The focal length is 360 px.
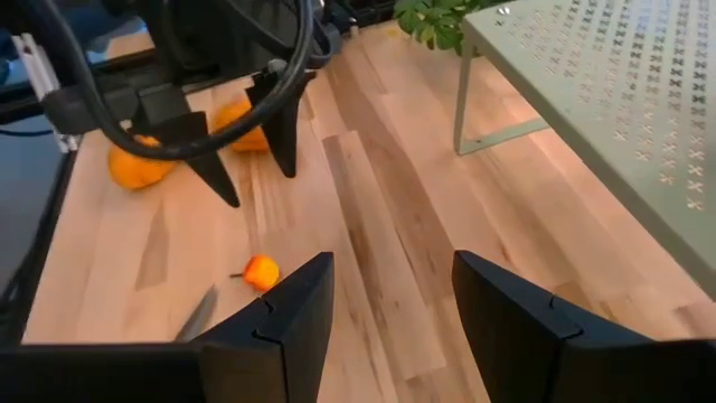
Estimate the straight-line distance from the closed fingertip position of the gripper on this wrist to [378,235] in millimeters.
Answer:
242

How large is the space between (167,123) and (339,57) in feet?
1.264

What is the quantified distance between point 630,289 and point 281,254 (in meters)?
0.304

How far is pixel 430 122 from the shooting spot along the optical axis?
434 mm

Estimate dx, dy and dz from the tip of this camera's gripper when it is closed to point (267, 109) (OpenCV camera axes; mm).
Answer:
(-46, -53, 23)

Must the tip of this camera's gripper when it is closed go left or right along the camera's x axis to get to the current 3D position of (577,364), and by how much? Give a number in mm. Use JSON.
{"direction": "right", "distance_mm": 21}

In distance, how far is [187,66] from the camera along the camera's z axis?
198mm

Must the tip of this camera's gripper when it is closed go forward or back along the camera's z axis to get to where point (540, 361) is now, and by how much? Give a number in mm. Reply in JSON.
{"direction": "back", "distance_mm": 46}

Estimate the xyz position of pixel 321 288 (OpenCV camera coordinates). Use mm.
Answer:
(-10, 20, 83)

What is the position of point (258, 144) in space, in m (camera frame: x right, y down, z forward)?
(-0.123, -0.066, 0.417)

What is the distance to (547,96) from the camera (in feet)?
0.705

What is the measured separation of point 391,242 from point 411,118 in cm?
17.4

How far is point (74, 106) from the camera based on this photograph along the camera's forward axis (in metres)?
0.162

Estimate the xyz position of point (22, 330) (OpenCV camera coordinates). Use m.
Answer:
(-0.322, 0.120, 0.336)

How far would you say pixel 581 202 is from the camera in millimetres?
345

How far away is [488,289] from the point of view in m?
0.081

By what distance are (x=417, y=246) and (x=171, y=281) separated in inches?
9.45

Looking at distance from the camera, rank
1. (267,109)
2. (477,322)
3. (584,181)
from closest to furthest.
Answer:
(477,322) → (267,109) → (584,181)

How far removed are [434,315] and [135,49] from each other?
0.647 metres

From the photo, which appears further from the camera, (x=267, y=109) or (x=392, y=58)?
(x=392, y=58)

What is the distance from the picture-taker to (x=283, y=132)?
0.866ft

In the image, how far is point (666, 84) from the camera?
21.0 centimetres

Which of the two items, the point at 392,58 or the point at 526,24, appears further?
the point at 392,58

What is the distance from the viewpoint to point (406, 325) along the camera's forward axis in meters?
0.298

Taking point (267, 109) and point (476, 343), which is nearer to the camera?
point (476, 343)

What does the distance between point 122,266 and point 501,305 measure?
15.88 inches

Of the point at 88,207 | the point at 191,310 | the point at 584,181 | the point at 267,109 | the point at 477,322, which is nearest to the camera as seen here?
the point at 477,322
